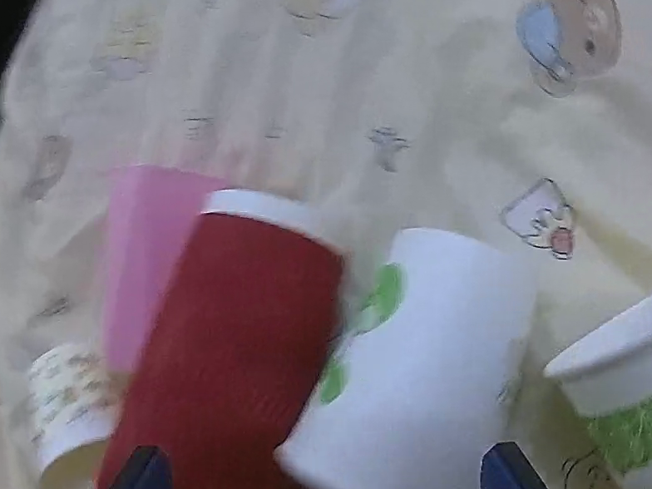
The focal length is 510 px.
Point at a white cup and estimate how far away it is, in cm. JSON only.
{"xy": [404, 412], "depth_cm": 13.4}
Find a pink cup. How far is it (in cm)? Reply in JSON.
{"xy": [155, 206], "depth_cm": 20.8}
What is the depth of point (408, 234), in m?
0.160
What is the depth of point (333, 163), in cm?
22.5
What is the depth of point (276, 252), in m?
0.180
